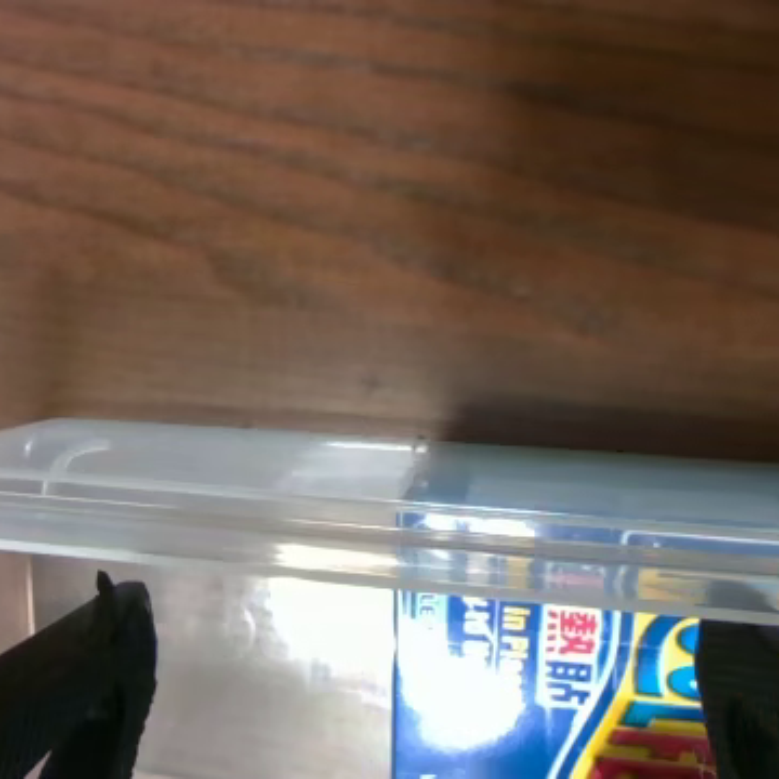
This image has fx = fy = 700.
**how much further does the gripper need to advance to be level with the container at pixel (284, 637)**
Roughly 3.2 inches ahead of the tips.

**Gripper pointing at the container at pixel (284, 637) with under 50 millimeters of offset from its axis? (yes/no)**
no

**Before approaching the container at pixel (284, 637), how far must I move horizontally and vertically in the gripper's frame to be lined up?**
It's 1.6 inches left and 3.0 inches down.

